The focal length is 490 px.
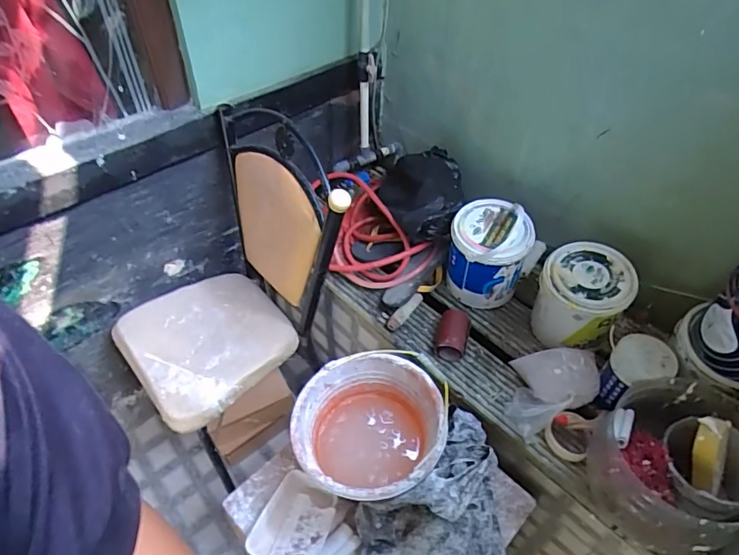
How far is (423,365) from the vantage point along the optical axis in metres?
0.96

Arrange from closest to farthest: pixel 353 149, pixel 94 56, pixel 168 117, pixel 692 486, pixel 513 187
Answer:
pixel 692 486 → pixel 94 56 → pixel 168 117 → pixel 513 187 → pixel 353 149

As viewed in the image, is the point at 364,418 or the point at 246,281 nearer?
the point at 364,418

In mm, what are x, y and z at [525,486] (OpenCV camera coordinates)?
(322, 432, 1013)

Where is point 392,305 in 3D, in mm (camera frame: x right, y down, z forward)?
(54, 66, 1163)

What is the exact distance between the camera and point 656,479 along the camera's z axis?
30.69 inches

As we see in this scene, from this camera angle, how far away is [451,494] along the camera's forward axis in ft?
2.67

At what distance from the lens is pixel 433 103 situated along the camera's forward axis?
4.046 feet

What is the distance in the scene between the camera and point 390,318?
1141mm

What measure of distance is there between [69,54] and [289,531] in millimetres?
955

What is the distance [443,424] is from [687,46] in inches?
31.64

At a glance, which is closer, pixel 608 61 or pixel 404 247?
pixel 608 61

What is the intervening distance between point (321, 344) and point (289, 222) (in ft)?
1.49

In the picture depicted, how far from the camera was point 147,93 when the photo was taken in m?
0.96

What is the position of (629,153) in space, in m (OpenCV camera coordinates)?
(0.525, -0.250, 0.992)

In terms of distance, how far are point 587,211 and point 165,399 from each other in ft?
3.32

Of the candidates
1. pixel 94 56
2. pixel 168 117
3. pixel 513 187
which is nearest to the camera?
pixel 94 56

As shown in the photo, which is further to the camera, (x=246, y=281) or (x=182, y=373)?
(x=246, y=281)

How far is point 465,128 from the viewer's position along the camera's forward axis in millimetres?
1200

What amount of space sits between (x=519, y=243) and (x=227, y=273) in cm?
74.6

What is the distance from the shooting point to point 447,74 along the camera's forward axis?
3.777 feet

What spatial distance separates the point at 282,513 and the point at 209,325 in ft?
1.50

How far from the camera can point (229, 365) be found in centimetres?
110.5
